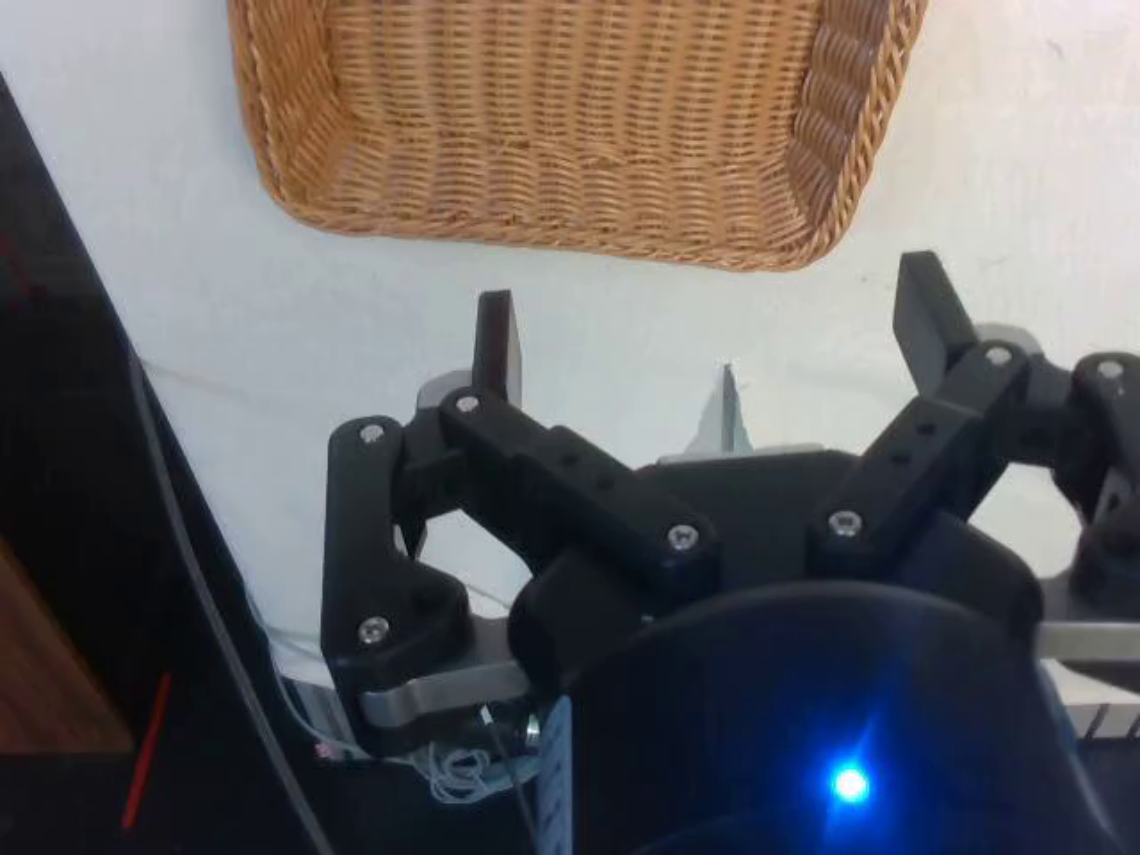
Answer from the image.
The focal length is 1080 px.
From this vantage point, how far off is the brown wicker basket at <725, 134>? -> roughly 57.1 cm
